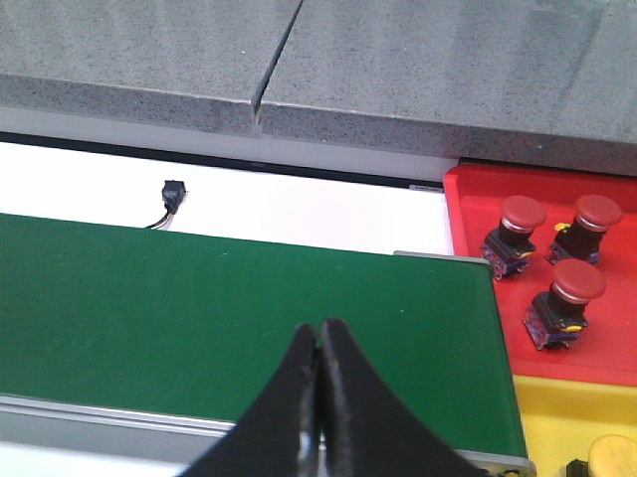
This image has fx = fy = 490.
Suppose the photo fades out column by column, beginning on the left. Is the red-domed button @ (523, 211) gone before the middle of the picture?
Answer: no
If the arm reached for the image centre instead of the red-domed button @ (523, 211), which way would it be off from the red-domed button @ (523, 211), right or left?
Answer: left
